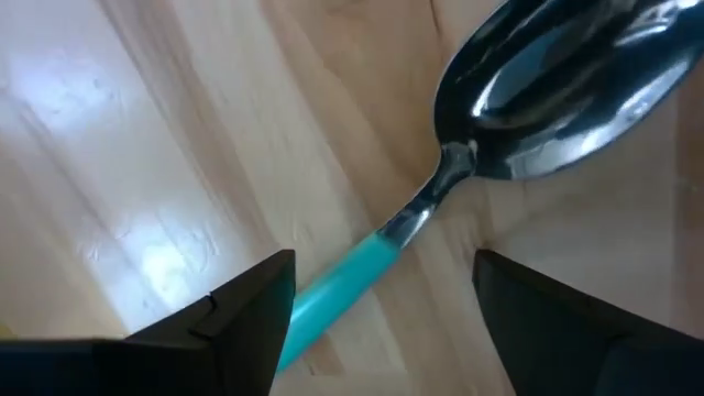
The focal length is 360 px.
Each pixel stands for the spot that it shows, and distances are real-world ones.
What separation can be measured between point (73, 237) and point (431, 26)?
15.9cm

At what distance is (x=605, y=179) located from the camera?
91mm

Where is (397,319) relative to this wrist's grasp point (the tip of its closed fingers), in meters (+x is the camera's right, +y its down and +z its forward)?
(0.006, 0.025, 0.022)

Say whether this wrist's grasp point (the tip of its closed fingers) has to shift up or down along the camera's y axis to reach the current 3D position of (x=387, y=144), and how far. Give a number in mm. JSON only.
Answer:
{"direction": "up", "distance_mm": 35}

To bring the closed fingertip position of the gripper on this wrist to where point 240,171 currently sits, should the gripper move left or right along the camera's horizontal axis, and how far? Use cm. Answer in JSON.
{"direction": "left", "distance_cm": 4.7}

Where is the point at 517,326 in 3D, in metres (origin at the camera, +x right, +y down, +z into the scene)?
(0.038, 0.029, 0.083)

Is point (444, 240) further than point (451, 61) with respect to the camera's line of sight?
Yes

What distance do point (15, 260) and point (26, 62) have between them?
0.344 ft

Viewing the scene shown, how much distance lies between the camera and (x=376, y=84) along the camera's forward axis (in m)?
0.091

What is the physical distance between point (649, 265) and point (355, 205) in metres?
0.086

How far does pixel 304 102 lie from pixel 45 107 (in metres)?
0.090

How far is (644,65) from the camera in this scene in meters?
0.069

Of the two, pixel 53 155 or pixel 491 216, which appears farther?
pixel 53 155

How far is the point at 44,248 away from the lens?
0.506 feet

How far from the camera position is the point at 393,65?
8.8 cm

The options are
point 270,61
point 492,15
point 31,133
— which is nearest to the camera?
point 492,15

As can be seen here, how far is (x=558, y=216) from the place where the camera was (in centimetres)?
9.9

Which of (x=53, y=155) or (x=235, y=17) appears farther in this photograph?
(x=53, y=155)

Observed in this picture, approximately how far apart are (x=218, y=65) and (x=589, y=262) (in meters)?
0.120

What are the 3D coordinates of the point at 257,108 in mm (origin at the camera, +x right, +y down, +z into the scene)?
(-28, -27, 101)

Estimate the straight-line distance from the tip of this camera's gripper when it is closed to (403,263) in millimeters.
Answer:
11

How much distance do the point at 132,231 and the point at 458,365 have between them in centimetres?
13.7

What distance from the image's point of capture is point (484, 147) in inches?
3.35

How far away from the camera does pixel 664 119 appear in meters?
0.082

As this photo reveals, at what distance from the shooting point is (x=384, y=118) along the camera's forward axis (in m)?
0.095

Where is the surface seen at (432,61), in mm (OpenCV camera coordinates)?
(19, -34, 86)

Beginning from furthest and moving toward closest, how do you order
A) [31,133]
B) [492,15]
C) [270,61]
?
[31,133]
[270,61]
[492,15]
